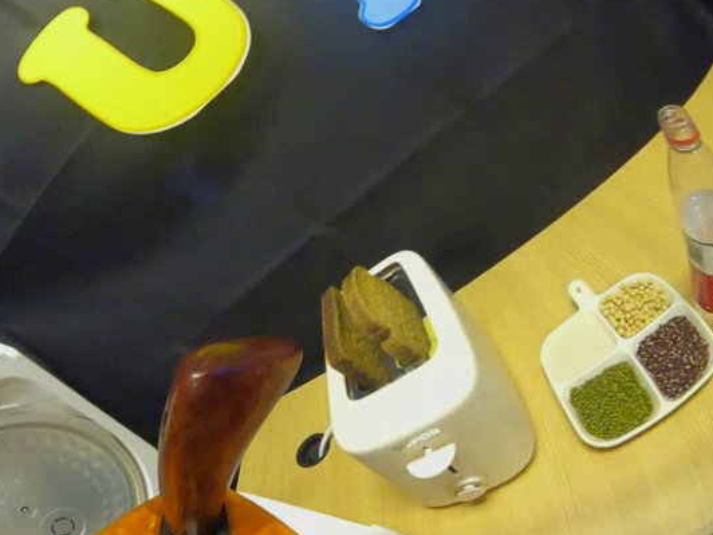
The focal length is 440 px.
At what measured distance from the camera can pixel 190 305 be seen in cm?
73.9

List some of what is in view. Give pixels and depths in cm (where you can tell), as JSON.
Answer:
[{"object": "wooden table", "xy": [603, 516]}, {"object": "spoon", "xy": [219, 425], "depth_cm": 8.6}, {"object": "open lid", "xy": [18, 496], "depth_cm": 22.2}, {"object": "bottle", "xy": [704, 224]}, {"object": "white toaster", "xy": [428, 410], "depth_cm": 29.5}]

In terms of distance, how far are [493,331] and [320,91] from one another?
0.44 metres

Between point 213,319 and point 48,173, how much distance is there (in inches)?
16.76

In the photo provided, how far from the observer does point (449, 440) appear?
0.986ft

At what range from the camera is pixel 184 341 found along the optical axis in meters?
0.77

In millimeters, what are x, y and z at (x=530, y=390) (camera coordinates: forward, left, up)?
(434, -204, -139)

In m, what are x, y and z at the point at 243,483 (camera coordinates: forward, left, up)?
(0.600, 0.157, -0.392)

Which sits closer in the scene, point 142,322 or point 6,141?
point 6,141

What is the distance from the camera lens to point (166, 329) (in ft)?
2.47

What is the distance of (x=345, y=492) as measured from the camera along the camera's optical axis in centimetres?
47.4

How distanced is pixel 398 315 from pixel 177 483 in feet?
0.92

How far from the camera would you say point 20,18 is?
17.29 inches

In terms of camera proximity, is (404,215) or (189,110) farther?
(404,215)

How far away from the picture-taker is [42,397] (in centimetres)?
25.1

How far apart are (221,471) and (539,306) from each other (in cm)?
50.4

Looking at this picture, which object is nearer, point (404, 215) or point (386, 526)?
point (386, 526)

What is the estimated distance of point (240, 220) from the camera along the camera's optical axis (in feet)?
2.25
